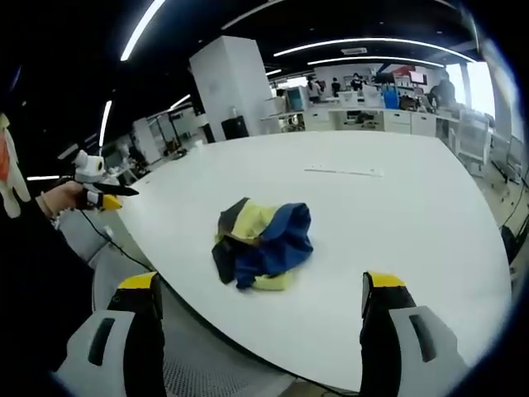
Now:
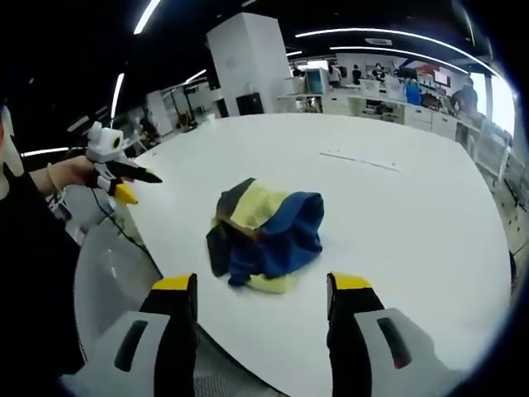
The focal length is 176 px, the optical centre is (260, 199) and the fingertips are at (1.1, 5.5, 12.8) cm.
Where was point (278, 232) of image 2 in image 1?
[273, 238]
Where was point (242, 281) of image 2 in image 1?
[248, 283]
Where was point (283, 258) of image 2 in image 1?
[280, 259]
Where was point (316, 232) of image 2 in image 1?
[306, 235]
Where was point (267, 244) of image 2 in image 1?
[265, 249]
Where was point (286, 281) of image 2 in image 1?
[284, 278]
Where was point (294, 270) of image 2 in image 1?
[291, 267]
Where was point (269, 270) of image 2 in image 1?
[271, 270]
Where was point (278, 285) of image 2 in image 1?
[278, 283]
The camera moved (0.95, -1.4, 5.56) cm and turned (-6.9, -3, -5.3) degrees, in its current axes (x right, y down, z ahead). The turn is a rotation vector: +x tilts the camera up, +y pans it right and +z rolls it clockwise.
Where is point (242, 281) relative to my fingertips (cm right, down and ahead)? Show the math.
In image 1: (248, 283)
Lens distortion: small
Corrected for the turn = (248, 283) rotated by (6.9, 3, 5.3) degrees = (251, 257)
Parallax in y = 257 − 281 = -24 px
Pixels from centre = 257 − 199 = 58 px
Depth = (focal length × move down − pixels from centre × move ahead) ÷ parallax = (176 × (-1.4) − 58 × 5.56) ÷ (-24) = (-246.4 − 322.48) ÷ (-24) = -568.88 ÷ (-24) = 23.7 cm
Right of the camera ≈ -2.7 cm
Down from the camera ≈ 12.1 cm
From the fingertips = (right, down, depth) − fingertips = (-2.7, 12.1, 23.7) − (1.1, 5.5, 12.8) = (-3.8, 6.6, 10.9) cm
Would the fingertips close on that exact spot? no
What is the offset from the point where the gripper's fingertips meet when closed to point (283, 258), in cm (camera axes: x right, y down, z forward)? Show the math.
In image 1: (280, 259)
Lens distortion: small
Corrected for the turn = (280, 259) rotated by (6.9, 3, 5.3) degrees = (284, 238)
Parallax in y = 238 − 258 = -20 px
Pixels from centre = 238 − 199 = 39 px
Depth = (focal length × move down − pixels from centre × move ahead) ÷ parallax = (176 × (-1.4) − 39 × 5.56) ÷ (-20) = (-246.4 − 216.84) ÷ (-20) = -463.24 ÷ (-20) = 23.2 cm
Right of the camera ≈ 3.1 cm
Down from the camera ≈ 8.2 cm
From the fingertips = (right, down, depth) − fingertips = (3.1, 8.2, 23.2) − (1.1, 5.5, 12.8) = (2.0, 2.7, 10.4) cm
Would the fingertips close on that exact spot? no
